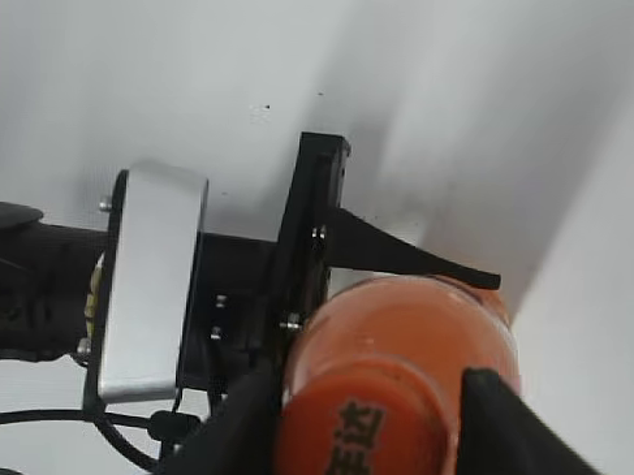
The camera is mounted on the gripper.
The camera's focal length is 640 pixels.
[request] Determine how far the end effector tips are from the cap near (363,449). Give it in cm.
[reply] 1.5
